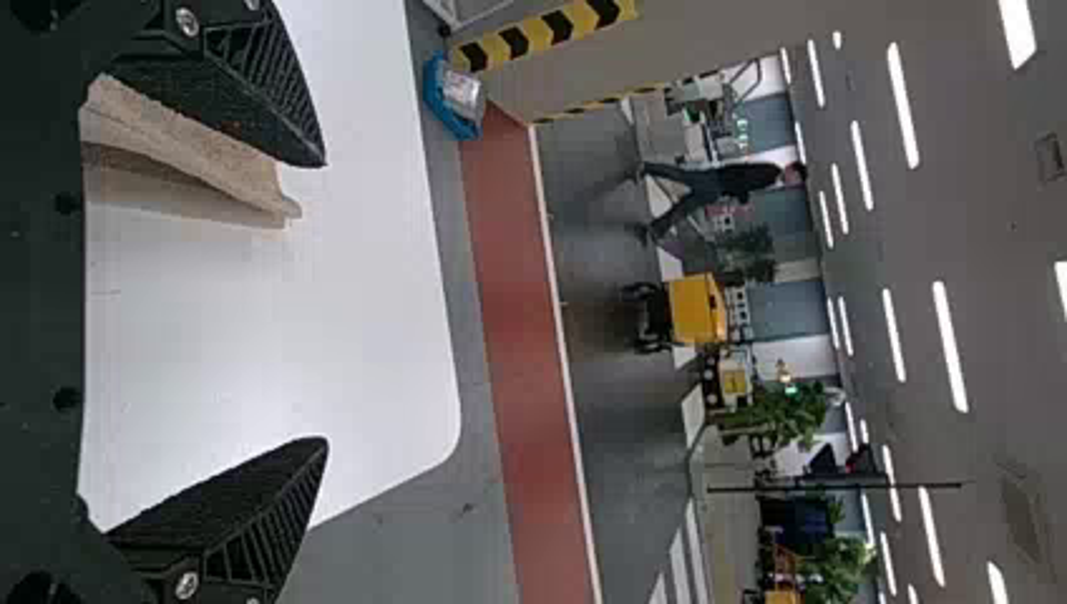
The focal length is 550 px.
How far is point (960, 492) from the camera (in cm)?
559.1
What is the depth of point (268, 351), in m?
0.309
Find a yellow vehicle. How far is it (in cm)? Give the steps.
Position in the image: (683, 305)
Edge pixels: (641, 318), (725, 306)
Size in pixels = √((725 − 641)² + (318 − 306)²) = 85 px
True size ≈ 71.7 cm
Distance = focal length × true size ÷ size in pixels = 550 × 71.7 ÷ 85 = 463.9 cm
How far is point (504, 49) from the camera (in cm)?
222.9
